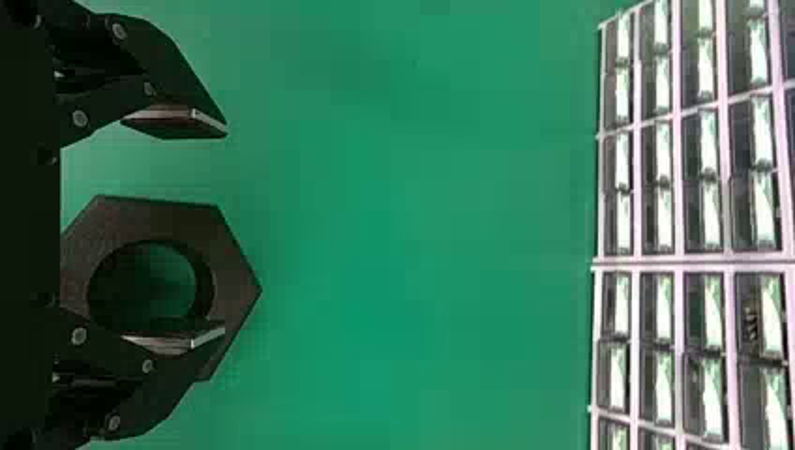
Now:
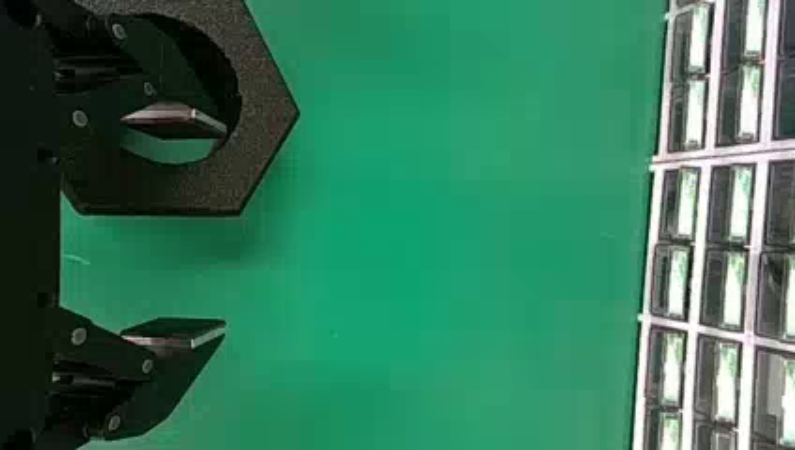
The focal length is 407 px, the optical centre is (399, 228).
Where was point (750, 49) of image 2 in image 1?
[661, 174]
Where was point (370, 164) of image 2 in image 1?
[327, 300]
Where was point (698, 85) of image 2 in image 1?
[624, 199]
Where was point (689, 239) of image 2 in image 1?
[625, 336]
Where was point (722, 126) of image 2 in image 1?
[646, 236]
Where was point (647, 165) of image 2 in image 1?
[589, 266]
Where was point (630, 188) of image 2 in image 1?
[577, 289]
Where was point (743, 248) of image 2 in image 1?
[669, 349]
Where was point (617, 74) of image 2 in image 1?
[555, 190]
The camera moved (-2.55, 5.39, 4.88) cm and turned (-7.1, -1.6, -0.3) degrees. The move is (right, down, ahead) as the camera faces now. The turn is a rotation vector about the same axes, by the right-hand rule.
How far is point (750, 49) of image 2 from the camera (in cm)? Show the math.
Same point in image 1: (661, 174)
Lens distortion: small
With the camera's turn undone = (661, 174) rotated by (7.1, 1.6, 0.3) degrees = (685, 121)
Disparity in y = 121 - 49 = 72 px
Pixels from centre = 121 - 228 = -107 px
Depth = (focal length × move down - pixels from centre × move ahead) / disparity = (407 × 5.39 - (-107) × 4.88) / 72 = (2193.73 - (-522.16)) / 72 = 2715.89 / 72 = 37.7 cm
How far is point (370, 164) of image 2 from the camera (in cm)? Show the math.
Same point in image 1: (327, 300)
Lens distortion: small
With the camera's turn undone = (327, 300) rotated by (7.1, 1.6, 0.3) degrees = (339, 248)
Disparity in y = 248 - 164 = 84 px
Pixels from centre = 248 - 228 = 20 px
Depth = (focal length × move down - pixels from centre × move ahead) / disparity = (407 × 5.39 - 20 × 4.88) / 84 = (2193.73 - 97.6) / 84 = 2096.13 / 84 = 25.0 cm
